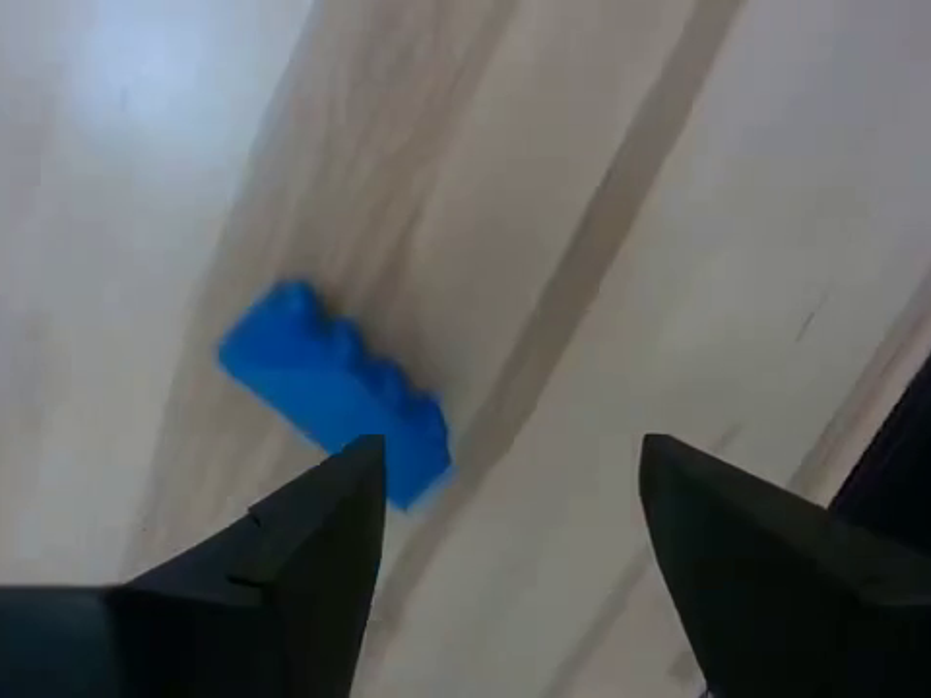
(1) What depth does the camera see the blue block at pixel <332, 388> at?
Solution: 0.143 meters
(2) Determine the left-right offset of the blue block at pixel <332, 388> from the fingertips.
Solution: Left by 0.037 meters
